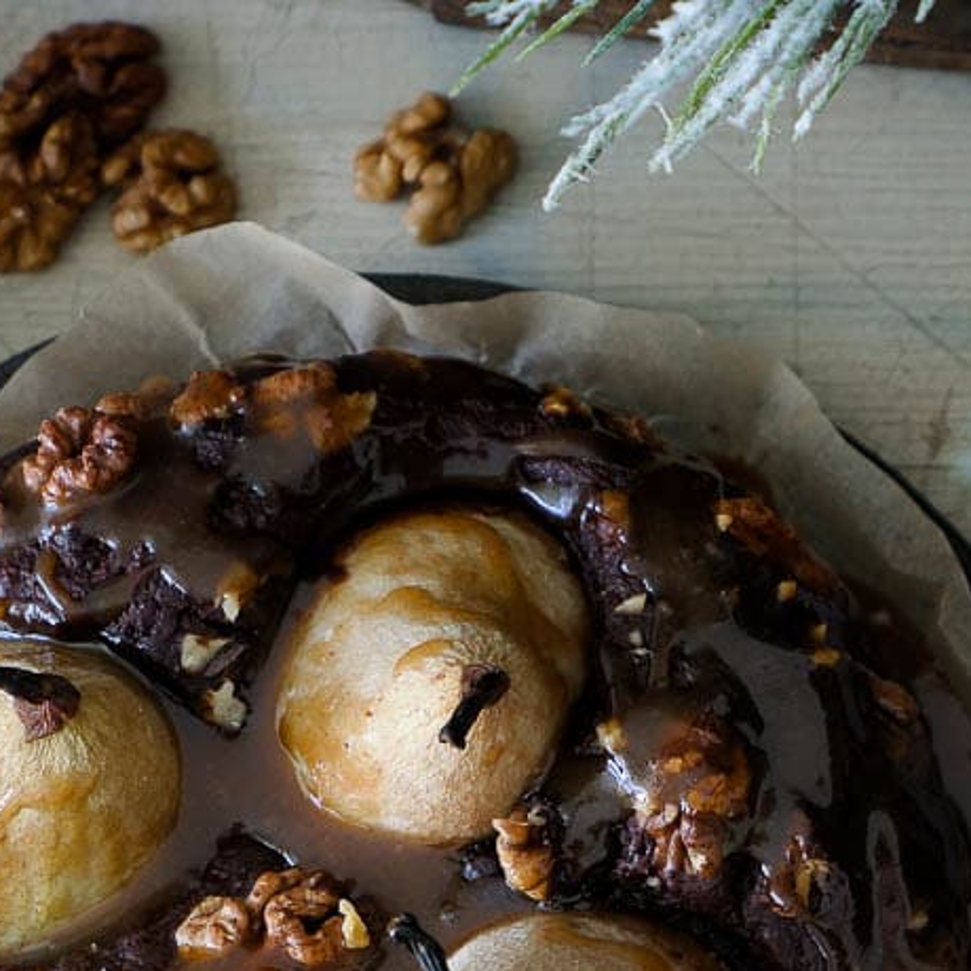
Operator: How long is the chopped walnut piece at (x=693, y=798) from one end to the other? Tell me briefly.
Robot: About 25 millimetres.
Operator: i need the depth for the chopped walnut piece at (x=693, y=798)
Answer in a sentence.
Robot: Its depth is about 490 millimetres.
